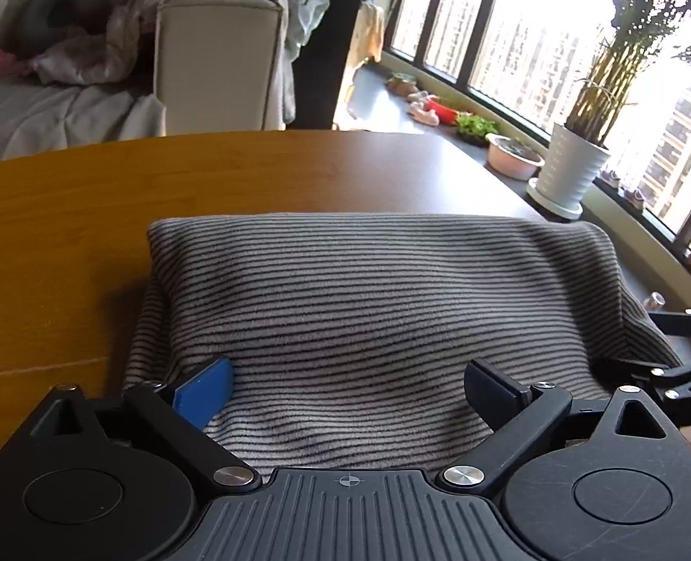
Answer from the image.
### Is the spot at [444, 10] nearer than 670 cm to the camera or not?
yes

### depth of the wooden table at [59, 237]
21.8 cm

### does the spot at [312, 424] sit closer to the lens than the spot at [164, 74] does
yes

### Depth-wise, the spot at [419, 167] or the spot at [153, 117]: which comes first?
the spot at [419, 167]

